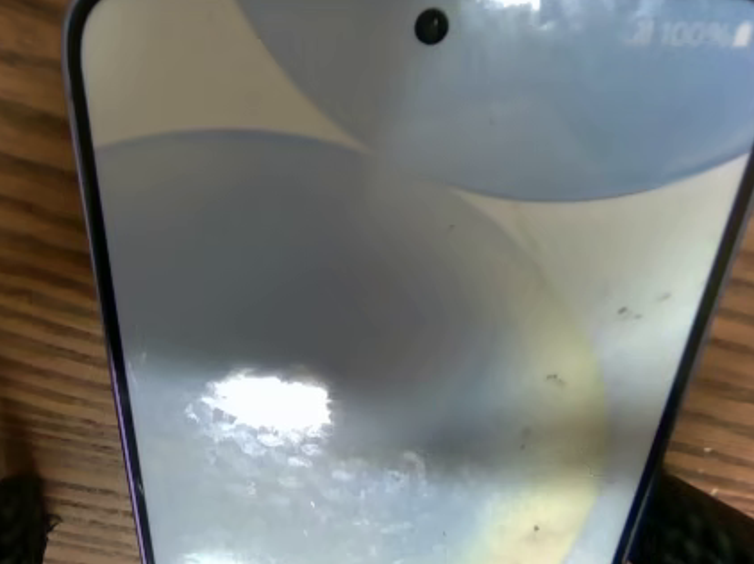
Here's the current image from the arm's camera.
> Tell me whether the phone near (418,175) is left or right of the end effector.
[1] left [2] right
2
